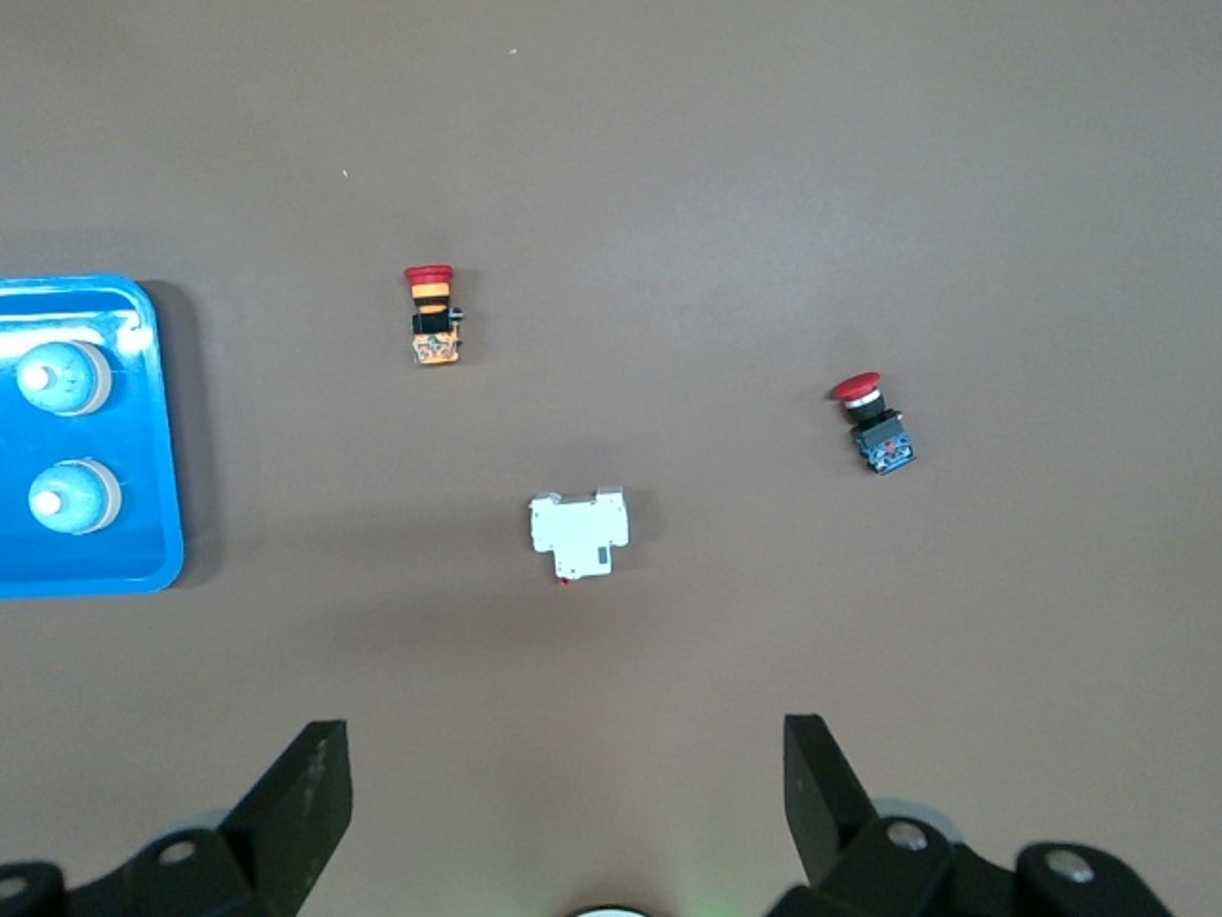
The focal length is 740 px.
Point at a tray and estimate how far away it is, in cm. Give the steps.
Location: (134, 440)
Edge pixels: (92, 276), (92, 595)
Apparent size = 595 - 276 = 319 px
Actual size ~ 26.6 cm
Depth = focal length * actual size / apparent size = 740 * 26.6 / 319 = 61.7 cm
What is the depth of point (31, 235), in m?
0.612
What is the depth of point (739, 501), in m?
0.629
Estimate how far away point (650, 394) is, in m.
0.619
